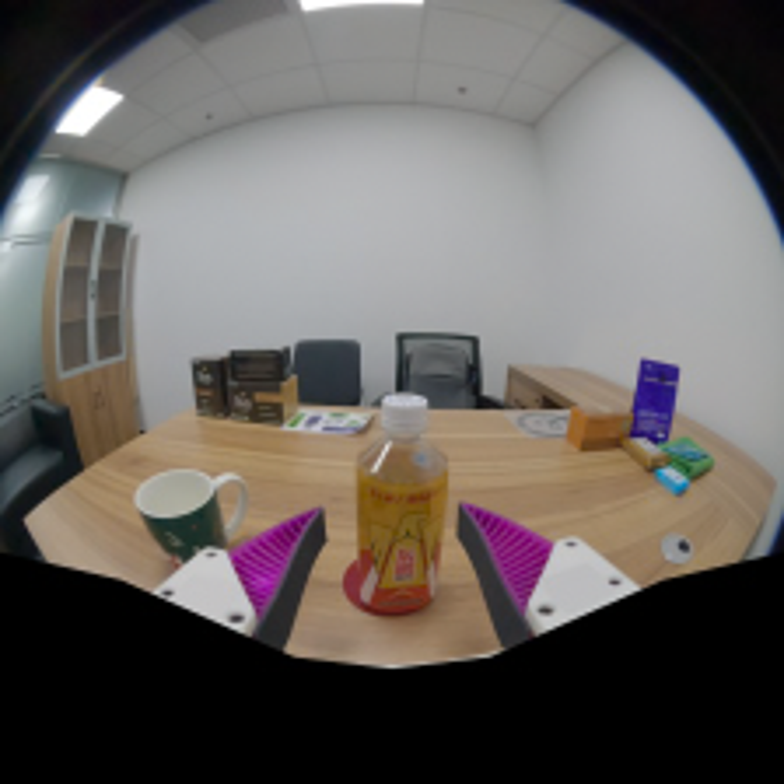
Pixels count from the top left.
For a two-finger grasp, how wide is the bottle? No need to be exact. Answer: 5 centimetres
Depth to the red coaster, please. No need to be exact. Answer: 23 centimetres
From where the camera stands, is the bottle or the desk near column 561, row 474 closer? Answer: the bottle
